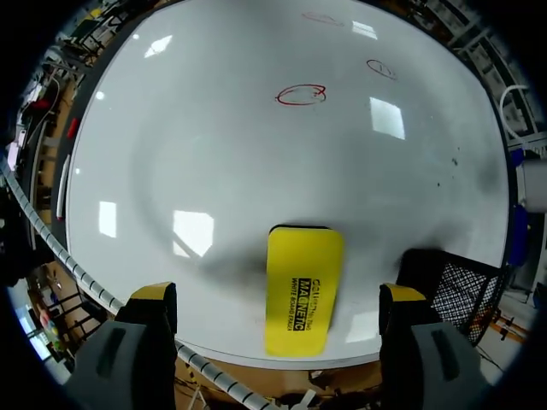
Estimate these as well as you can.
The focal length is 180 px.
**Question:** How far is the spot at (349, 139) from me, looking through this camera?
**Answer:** Roughly 13.5 cm

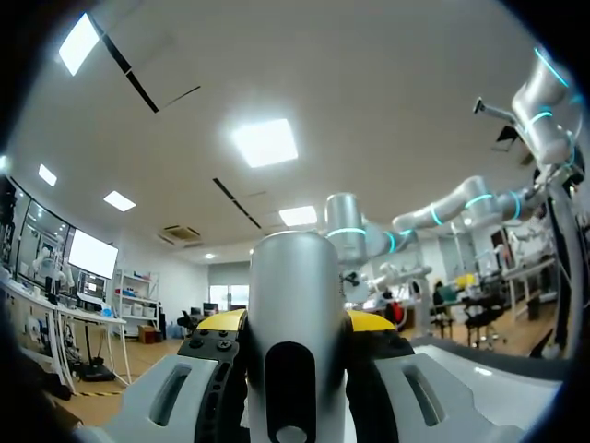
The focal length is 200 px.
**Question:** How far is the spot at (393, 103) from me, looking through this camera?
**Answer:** Roughly 151.8 cm

